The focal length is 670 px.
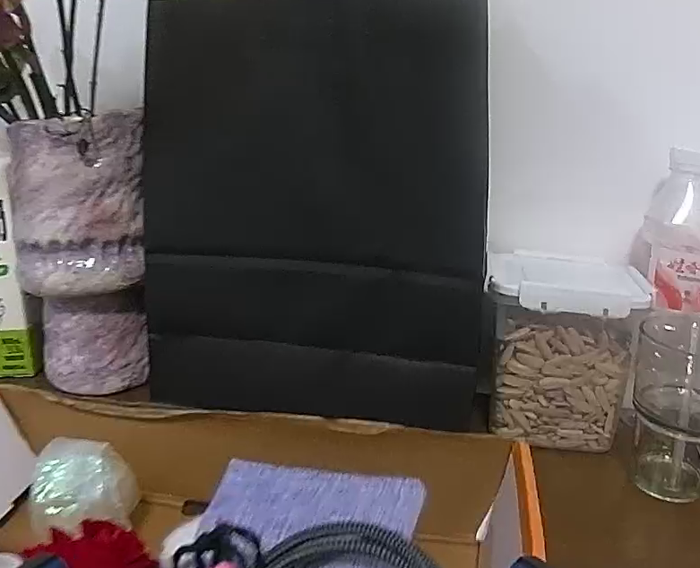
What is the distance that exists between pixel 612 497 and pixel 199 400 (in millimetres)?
319

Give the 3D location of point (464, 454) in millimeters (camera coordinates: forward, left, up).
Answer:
(338, -61, -88)

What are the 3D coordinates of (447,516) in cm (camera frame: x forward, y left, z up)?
(35.2, -5.6, -12.7)

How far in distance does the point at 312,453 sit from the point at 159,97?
286mm

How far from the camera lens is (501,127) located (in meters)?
0.53

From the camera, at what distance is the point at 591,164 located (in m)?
0.52

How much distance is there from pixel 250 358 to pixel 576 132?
31.7 centimetres

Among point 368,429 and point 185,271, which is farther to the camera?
point 185,271

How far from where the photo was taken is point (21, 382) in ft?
1.88

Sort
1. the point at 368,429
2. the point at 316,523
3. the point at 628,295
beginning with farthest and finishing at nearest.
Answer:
the point at 628,295 > the point at 368,429 > the point at 316,523

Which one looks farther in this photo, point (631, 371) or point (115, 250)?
point (115, 250)

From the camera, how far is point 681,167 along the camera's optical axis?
464mm

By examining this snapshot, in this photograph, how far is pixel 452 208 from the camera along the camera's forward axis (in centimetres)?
43.1

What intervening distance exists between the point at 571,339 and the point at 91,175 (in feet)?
1.23

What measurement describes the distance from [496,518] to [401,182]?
223mm

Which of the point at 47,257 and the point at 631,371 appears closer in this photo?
the point at 631,371

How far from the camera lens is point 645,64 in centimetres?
48.4

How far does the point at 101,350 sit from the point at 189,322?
98 mm

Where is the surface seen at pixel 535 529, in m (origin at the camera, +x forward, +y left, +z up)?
(0.253, -0.078, -0.098)

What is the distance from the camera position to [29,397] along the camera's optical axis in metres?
0.38

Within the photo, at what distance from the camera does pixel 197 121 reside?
467mm

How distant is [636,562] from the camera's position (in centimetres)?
33.7

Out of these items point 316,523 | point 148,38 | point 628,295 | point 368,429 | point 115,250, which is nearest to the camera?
point 316,523
